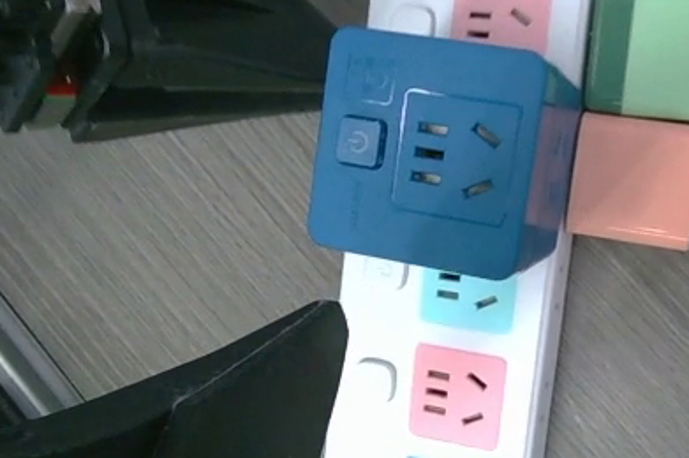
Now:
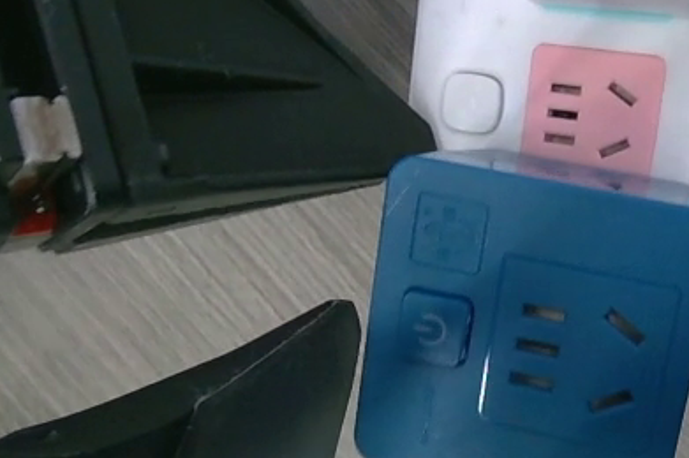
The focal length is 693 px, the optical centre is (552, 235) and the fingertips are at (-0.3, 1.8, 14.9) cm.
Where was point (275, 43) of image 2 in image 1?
out of view
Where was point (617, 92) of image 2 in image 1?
[517, 16]
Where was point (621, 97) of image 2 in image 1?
[519, 20]
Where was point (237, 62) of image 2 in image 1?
out of view
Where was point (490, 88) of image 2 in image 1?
[425, 17]
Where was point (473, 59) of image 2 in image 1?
out of view
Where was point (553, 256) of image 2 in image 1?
[438, 88]
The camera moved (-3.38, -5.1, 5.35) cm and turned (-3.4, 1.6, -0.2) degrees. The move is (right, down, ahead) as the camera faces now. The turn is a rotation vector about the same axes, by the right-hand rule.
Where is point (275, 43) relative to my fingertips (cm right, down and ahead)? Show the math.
Match in image 1: out of view, so can't triangulate
Depth ~ 14.6 cm
Right of the camera = (x - centre x) * depth / focal length = (275 - 552) * 14.6 / 693 = -5.8 cm
Down from the camera = (y - centre y) * depth / focal length = (43 - 235) * 14.6 / 693 = -4.0 cm
From the fingertips = (right, down, depth) - fingertips = (-5.8, -4.0, 14.6) - (-0.3, 1.8, 14.9) = (-5.5, -5.8, -0.3) cm
Between the fingers? no
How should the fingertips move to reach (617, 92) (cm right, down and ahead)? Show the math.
Match in image 1: (517, 16)
Lens distortion: small
Corrected for the turn = (517, 16) rotated by (3.4, -1.6, 0.2) degrees = (497, -31)
Shift in y = -31 - 92 = -123 px
Pixels from centre = -31 - 235 = -266 px
Depth = (focal length * move down - pixels from centre * move ahead) / shift = (693 * (-5.1) - (-266) * 5.35) / (-123) = (-3534.3 - (-1423.1)) / (-123) = -2111.2 / (-123) = 17.2 cm
Right of the camera = (x - centre x) * depth / focal length = (617 - 552) * 17.2 / 693 = 1.6 cm
Down from the camera = (y - centre y) * depth / focal length = (92 - 235) * 17.2 / 693 = -3.5 cm
From the fingertips = (right, down, depth) - fingertips = (1.6, -3.5, 17.2) - (-0.3, 1.8, 14.9) = (1.9, -5.3, 2.3) cm
Between the fingers? no
